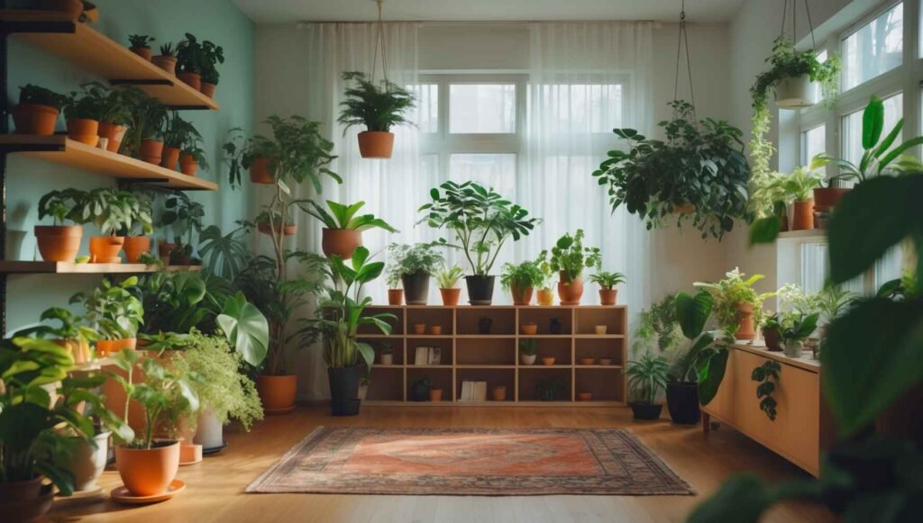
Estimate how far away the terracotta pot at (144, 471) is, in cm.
352.7
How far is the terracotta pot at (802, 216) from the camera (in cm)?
453.1
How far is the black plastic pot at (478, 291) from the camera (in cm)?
615.6
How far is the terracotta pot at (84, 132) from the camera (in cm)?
348.0
